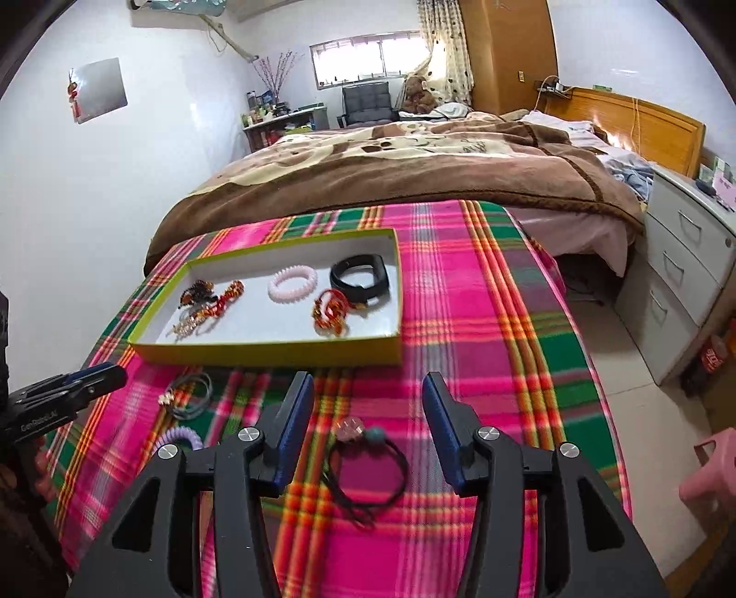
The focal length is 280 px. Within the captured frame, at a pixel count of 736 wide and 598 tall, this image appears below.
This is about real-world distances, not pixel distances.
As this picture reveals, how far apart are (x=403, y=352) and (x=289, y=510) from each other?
0.137 metres

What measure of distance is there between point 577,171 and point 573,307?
1.579ft

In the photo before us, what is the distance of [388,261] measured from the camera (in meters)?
0.294

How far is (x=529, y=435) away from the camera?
0.141 metres

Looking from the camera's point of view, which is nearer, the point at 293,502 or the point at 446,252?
the point at 293,502

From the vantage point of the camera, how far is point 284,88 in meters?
2.189

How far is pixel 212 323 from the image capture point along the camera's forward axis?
0.268 meters

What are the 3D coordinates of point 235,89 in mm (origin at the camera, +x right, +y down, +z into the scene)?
(-1255, -2120, 1895)

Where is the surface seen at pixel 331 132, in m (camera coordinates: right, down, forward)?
(-0.224, -1.148, 1.583)

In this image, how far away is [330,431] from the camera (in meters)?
0.170

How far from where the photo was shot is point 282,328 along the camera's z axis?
245 mm

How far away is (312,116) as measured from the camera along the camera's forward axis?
86.11 inches

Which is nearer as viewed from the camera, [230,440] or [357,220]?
[230,440]

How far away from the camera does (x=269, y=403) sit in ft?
0.626

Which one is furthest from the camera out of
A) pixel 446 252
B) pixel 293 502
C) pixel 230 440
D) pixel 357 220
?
pixel 357 220

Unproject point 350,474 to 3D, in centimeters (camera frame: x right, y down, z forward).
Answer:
(-0.9, 9.8, 14.6)

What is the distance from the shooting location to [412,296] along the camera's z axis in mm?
252

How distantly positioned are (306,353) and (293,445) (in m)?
0.116

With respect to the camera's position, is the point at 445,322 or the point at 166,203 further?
the point at 166,203

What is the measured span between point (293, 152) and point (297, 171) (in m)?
0.414

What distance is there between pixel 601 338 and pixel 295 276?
0.975 m

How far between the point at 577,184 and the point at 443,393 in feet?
2.744

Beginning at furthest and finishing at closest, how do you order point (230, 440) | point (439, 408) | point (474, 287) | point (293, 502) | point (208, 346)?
point (474, 287) > point (208, 346) > point (293, 502) > point (439, 408) > point (230, 440)
